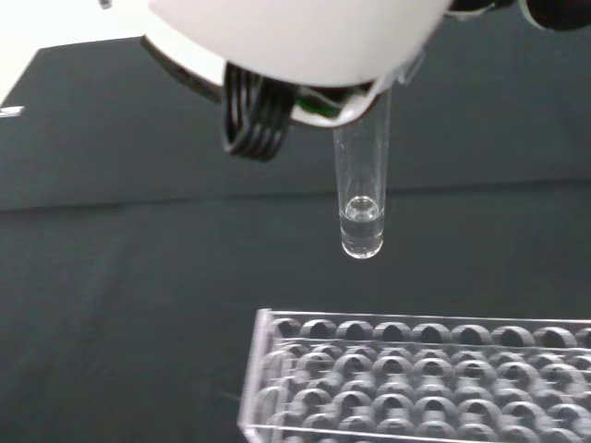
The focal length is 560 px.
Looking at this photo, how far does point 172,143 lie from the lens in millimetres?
650

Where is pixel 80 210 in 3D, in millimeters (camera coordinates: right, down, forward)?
(-228, -12, 596)

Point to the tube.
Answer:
(362,202)

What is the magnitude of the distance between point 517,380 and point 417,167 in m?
0.234

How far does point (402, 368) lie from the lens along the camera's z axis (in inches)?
16.34

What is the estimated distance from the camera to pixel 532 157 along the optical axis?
54.2cm

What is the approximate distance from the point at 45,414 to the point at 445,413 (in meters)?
0.302

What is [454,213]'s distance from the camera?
51.1 cm

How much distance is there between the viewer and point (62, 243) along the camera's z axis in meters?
0.568

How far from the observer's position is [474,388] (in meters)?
0.398

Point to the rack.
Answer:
(425, 369)

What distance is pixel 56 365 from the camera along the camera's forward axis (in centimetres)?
47.2

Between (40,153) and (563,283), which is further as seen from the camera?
(40,153)

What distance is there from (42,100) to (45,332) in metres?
0.388

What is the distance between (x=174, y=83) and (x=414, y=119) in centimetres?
31.8

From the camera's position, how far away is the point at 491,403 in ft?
1.273

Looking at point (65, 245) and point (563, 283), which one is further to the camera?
point (65, 245)

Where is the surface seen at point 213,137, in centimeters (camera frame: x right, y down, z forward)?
(-9.6, -9.8, 64.5)

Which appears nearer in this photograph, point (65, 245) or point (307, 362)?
point (307, 362)
